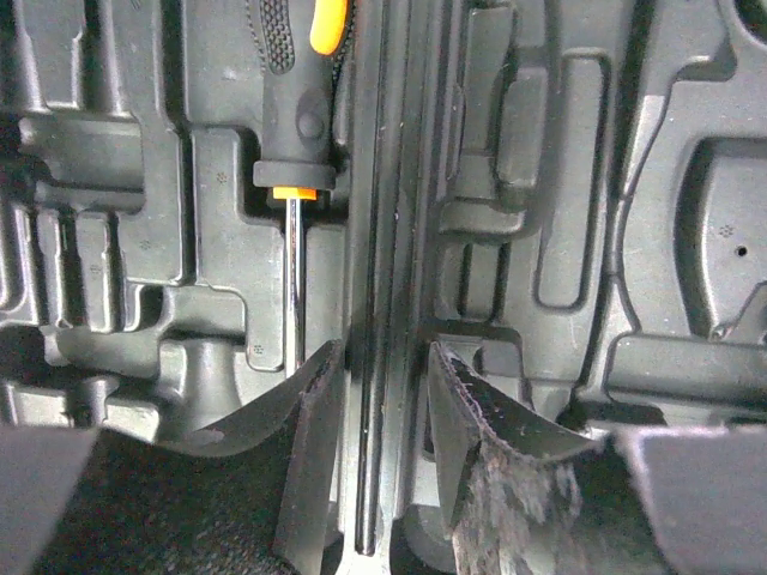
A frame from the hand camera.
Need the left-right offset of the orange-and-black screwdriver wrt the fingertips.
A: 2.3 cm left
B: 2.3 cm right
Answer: A
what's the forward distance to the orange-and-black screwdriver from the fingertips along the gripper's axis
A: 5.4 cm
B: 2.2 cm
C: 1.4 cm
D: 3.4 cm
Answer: A
